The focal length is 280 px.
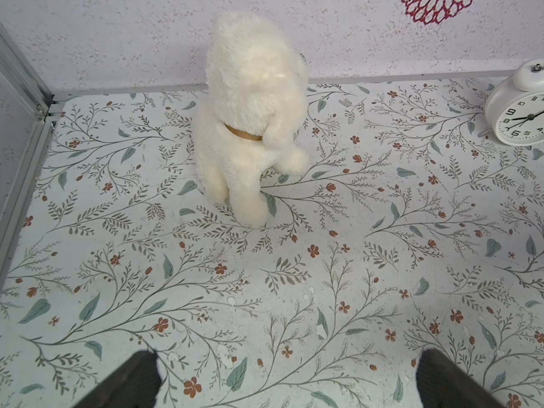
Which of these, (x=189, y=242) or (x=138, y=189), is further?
(x=138, y=189)

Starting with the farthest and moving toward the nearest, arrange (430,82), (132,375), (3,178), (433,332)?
(430,82) > (3,178) > (433,332) > (132,375)

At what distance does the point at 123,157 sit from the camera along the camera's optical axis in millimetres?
461

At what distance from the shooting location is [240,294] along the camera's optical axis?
0.36 metres

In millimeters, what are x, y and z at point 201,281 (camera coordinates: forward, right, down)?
(367, -89, 93)

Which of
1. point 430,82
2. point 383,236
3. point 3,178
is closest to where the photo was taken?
point 383,236

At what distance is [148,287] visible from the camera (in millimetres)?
365

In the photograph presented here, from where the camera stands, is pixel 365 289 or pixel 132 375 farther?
pixel 365 289

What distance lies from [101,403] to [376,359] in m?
0.32

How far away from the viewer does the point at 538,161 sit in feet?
1.49

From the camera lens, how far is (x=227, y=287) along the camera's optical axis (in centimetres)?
36.3

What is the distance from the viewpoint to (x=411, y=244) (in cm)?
38.7

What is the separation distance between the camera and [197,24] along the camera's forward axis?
0.48 metres

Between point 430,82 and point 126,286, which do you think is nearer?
point 126,286

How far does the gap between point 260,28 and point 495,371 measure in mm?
437

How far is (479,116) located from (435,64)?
14.8 centimetres

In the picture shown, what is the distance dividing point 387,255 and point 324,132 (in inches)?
8.84

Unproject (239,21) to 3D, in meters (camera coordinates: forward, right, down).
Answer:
(0.268, -0.029, -0.159)

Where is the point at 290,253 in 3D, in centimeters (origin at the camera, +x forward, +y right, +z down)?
(38.4, 2.6, 6.4)

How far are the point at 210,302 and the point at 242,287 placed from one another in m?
0.04

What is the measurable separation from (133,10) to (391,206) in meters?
0.49

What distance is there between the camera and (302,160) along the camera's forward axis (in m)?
0.41

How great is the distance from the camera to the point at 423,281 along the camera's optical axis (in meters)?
0.36
